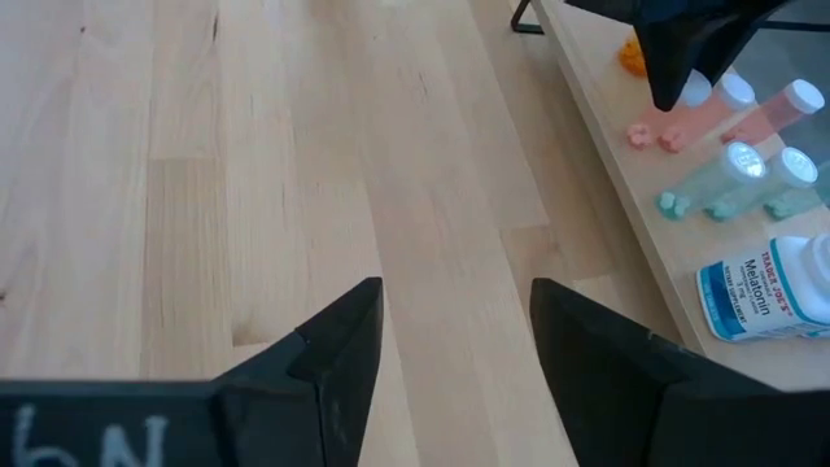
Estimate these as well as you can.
Would the white cap near x=742, y=164 need to move right or left in this photo to end up aligned with the gripper?
Answer: Left.
which direction does the small pink bottle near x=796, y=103 have to move sideways to be centered in the pic?
Answer: Left.
